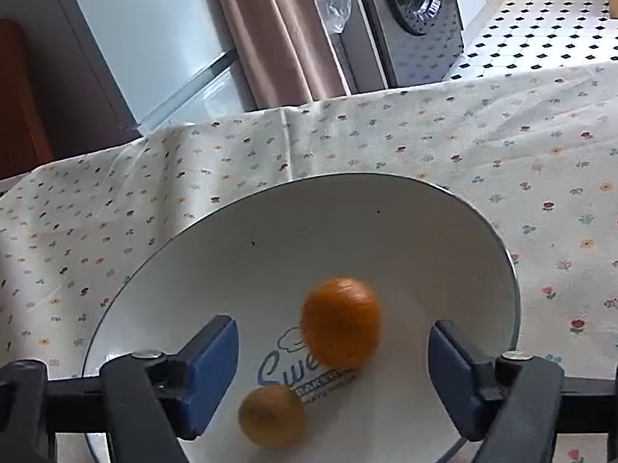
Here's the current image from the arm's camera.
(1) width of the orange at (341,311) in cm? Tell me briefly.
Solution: Around 3.5 centimetres across.
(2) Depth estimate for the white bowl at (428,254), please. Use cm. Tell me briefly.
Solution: The depth is 26.8 centimetres.
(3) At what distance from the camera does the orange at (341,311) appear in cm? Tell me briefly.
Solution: It's roughly 23.5 centimetres from the lens.
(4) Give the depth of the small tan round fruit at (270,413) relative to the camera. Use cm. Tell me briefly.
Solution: 21.9 centimetres from the camera.
